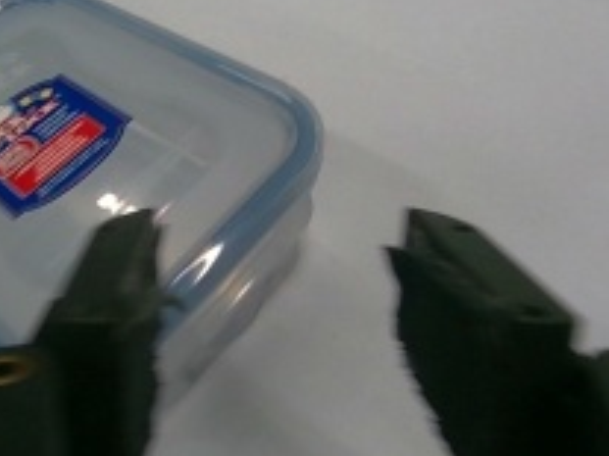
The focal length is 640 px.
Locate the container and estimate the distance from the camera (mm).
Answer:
[60, 160], 147 mm

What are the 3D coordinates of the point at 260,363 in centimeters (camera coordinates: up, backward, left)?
(-3.6, -17.1, 1.2)

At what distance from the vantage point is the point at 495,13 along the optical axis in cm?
24.0

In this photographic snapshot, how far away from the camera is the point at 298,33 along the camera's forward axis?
9.58 inches

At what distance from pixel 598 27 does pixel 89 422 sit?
222mm

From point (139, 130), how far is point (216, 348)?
63 millimetres

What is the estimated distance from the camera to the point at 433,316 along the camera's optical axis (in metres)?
0.089

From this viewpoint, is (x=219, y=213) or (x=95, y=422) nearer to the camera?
(x=95, y=422)

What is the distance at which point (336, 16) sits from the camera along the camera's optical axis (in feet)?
0.811

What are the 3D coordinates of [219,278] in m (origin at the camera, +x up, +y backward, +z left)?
(-0.011, -0.134, 0.018)

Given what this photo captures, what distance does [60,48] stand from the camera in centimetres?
17.1

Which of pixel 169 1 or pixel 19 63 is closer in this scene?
pixel 19 63

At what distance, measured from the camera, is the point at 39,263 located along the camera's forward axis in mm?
132

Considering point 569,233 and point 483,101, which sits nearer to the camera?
point 569,233

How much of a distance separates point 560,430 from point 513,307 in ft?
0.050

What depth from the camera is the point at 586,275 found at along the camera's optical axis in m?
0.179

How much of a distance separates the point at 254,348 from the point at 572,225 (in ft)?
0.311

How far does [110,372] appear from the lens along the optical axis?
6.9 centimetres
